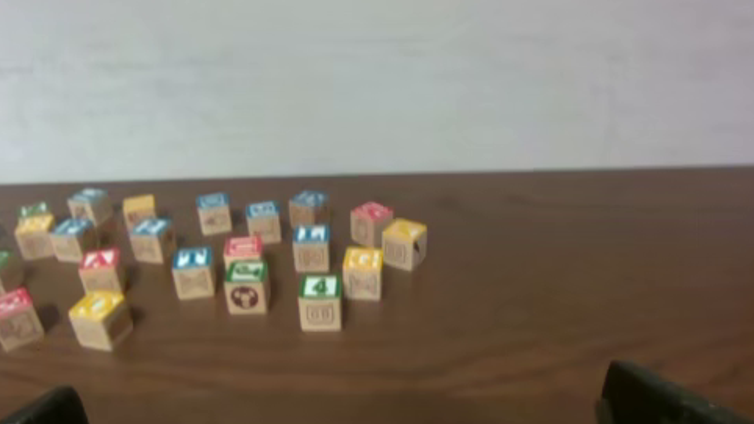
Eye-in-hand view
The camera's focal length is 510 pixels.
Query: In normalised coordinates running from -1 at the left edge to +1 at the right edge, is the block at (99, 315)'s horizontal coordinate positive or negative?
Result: negative
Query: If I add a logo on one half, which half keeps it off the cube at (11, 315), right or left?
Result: right
